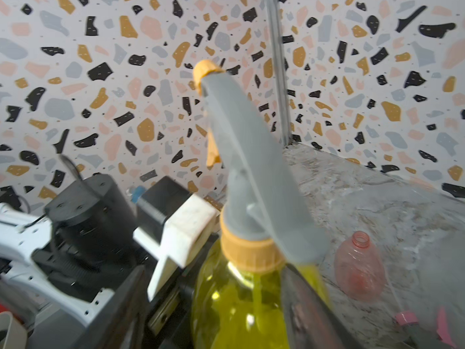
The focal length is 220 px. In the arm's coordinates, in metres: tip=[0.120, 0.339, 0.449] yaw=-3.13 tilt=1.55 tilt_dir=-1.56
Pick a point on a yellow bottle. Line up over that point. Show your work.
Yellow bottle: at (238, 307)
Spot straight below the gripper: (228, 306)
Error right in the image ≈ 0.005 m
Error up in the image ≈ -0.001 m
Image right, in the arm's axes = (cos(yaw), sin(yaw)) = (cos(-3.13), sin(-3.13)) = (-1.000, -0.012)
Image up, in the arm's axes = (-sin(yaw), cos(yaw)) = (0.012, -1.000)
Move = error right · image right + error up · image up = 0.005 · (-1.000, -0.012) + (-0.001) · (0.012, -1.000) = (-0.005, 0.001) m
Goal = tip + move = (0.120, 0.339) + (-0.005, 0.001) = (0.115, 0.340) m
Distance to move = √((-0.005)² + 0.001²) = 0.005 m
Already lined up (within 0.02 m)? 0.005 < 0.02, so yes
